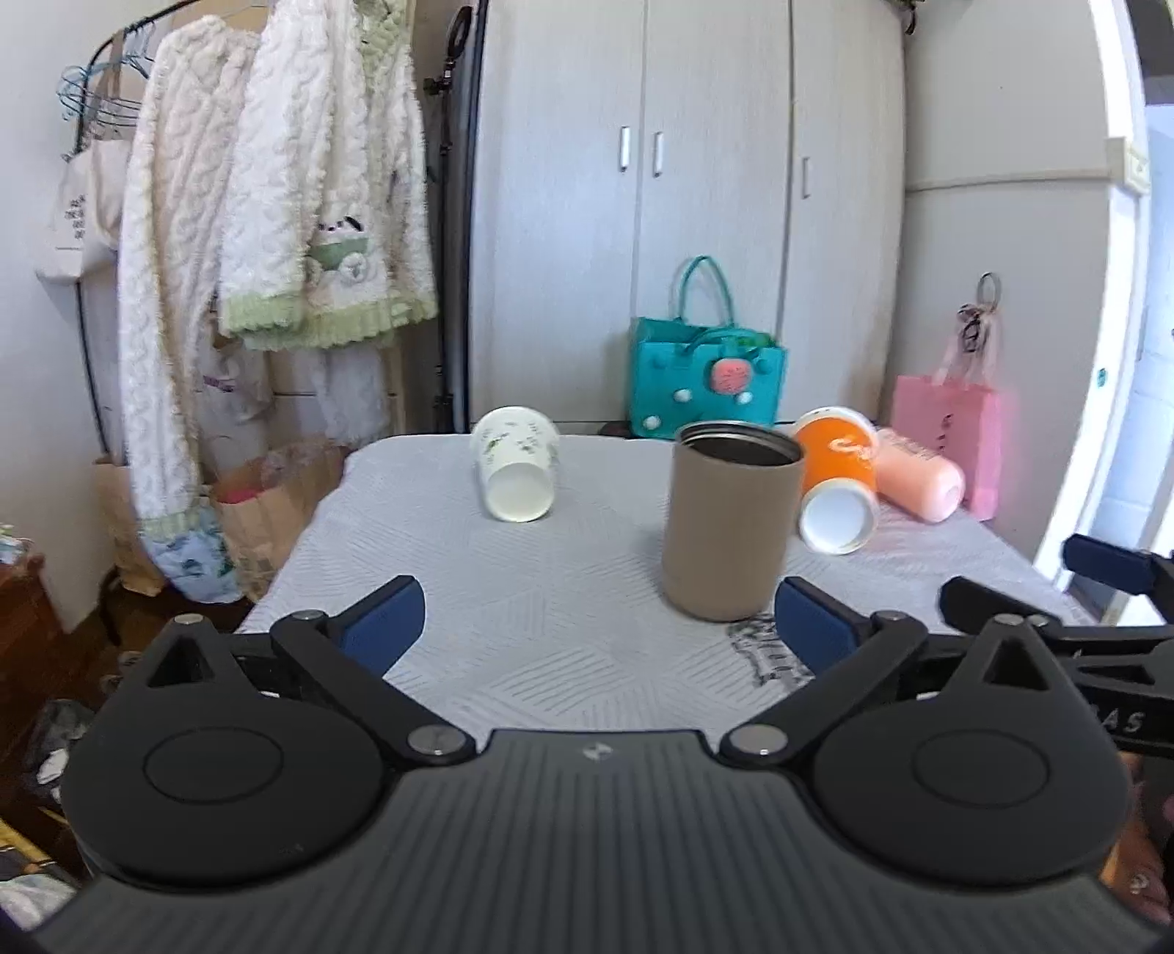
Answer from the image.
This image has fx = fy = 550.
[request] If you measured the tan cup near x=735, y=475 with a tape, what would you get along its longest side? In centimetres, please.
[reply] 12.0 centimetres
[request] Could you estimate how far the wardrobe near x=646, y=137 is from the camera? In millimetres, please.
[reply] 1015 millimetres
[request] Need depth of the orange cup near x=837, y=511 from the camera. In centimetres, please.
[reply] 38.3 centimetres
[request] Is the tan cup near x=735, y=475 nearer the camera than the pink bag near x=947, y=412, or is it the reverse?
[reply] the tan cup
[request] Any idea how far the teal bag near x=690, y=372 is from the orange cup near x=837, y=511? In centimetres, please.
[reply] 65.0 centimetres
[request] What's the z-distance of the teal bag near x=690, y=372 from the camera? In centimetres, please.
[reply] 100.4 centimetres
